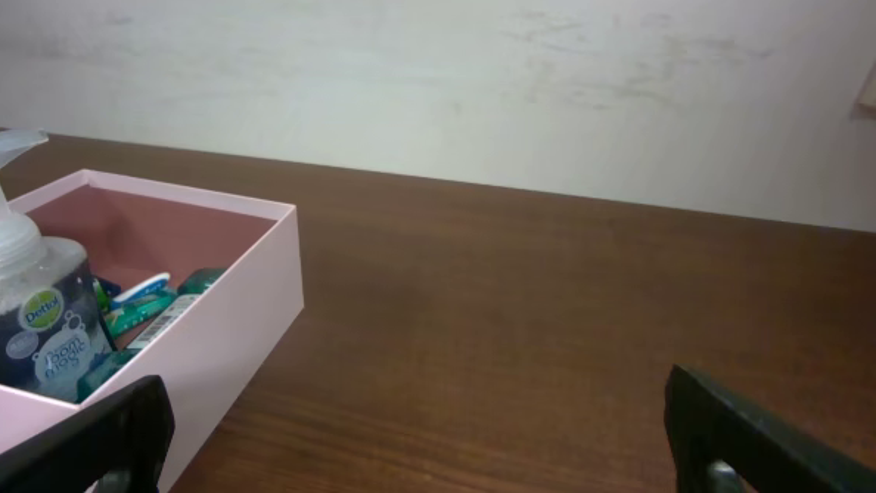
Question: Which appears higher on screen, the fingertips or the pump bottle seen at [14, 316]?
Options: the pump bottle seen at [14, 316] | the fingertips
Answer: the pump bottle seen at [14, 316]

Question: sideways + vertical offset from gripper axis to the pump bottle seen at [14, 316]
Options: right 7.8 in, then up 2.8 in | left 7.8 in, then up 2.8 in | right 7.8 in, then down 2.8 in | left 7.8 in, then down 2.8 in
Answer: left 7.8 in, then down 2.8 in

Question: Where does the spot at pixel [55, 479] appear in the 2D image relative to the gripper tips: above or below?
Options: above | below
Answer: below

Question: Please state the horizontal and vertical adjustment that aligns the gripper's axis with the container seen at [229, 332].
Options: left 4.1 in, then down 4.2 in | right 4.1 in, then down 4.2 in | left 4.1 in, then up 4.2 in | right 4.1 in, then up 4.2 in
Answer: left 4.1 in, then down 4.2 in

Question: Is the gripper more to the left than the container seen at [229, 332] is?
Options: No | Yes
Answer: No

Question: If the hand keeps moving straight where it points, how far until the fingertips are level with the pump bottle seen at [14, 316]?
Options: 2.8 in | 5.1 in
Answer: 5.1 in

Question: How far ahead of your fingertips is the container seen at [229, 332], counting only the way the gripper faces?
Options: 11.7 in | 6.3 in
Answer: 6.3 in

